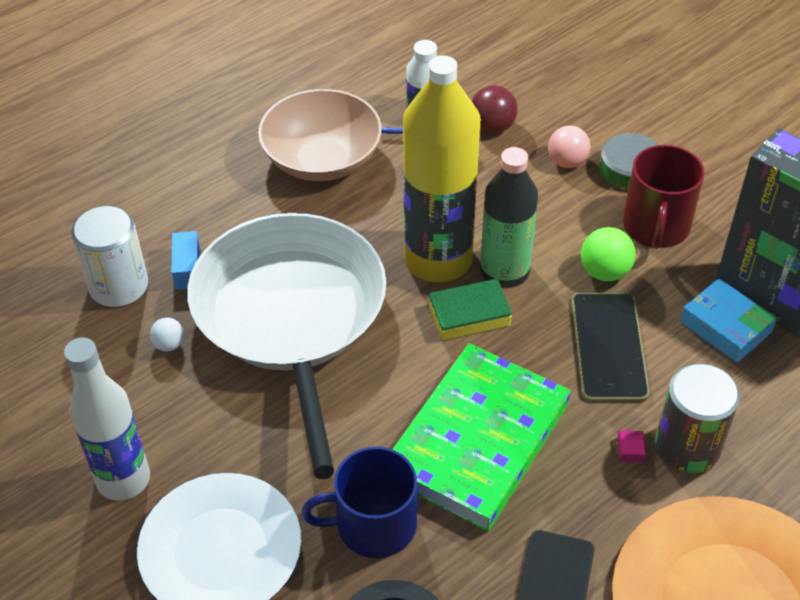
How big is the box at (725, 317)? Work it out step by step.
True span ≈ 9.1 cm
Edge pixels: (696, 297), (759, 341)
Apparent span = √((759 - 696)² + (341 - 297)²) = 77 px
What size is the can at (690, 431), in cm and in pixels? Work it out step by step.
True span ≈ 12.3 cm
Edge pixels: (678, 469), (712, 367)
Apparent span = √((712 - 678)² + (469 - 367)²) = 108 px
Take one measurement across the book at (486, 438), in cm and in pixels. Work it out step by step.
True span ≈ 13.8 cm
Edge pixels: (427, 401), (529, 465)
Apparent span = √((529 - 427)² + (465 - 401)²) = 120 px
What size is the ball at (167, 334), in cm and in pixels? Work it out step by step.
True span ≈ 3.9 cm
Edge pixels: (150, 334), (183, 334)
Apparent span = 183 - 150 = 33 px
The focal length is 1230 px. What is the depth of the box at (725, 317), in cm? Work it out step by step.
Depth = focal length · true span / apparent span = 1230 · 9.1 / 77 = 145.4 cm
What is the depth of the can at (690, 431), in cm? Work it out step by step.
Depth = focal length · true span / apparent span = 1230 · 12.3 / 108 = 140.1 cm
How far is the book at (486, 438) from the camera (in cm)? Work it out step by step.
Depth = focal length · true span / apparent span = 1230 · 13.8 / 120 = 141.4 cm
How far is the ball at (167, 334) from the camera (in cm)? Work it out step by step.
Depth = focal length · true span / apparent span = 1230 · 3.9 / 33 = 145.4 cm
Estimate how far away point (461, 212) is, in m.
1.463
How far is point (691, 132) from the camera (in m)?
1.724
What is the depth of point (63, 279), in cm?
155.5
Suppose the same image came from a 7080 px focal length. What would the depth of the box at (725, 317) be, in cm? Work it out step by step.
Depth = focal length · true span / apparent span = 7080 · 9.1 / 77 = 836.7 cm
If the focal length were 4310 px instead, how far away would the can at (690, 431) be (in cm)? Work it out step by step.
Depth = focal length · true span / apparent span = 4310 · 12.3 / 108 = 490.9 cm
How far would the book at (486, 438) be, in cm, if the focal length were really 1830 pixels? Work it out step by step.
Depth = focal length · true span / apparent span = 1830 · 13.8 / 120 = 210.4 cm
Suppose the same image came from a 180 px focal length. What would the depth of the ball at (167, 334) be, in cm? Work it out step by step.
Depth = focal length · true span / apparent span = 180 · 3.9 / 33 = 21.3 cm
